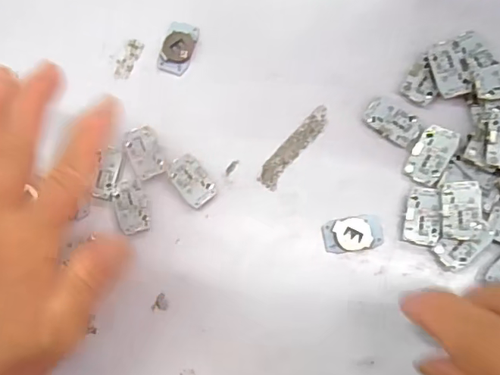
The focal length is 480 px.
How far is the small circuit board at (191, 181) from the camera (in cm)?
27.0
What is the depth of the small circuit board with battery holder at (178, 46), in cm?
28.0
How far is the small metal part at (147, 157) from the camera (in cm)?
27.2
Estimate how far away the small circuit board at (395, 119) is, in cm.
25.9
